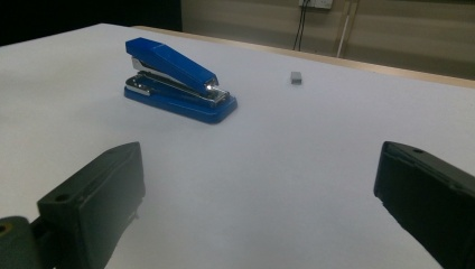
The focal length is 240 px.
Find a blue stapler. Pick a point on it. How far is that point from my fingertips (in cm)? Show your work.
Where the fingertips would meet: pixel (256, 148), depth ≈ 11.2 cm
Blue stapler: pixel (174, 85), depth ≈ 26.1 cm
Forward = object depth - fingertip depth = 26.1 - 11.2 = 14.9 cm
Right of the fingertips ≈ -7.6 cm
Down from the fingertips ≈ -5.8 cm
Distance = √(forward² + right² + down²) = √(14.9² + (-7.6)² + (-5.8)²) = 17.7 cm
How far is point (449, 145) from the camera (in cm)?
21.7
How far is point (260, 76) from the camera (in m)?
0.34
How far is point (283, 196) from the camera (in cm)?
17.0
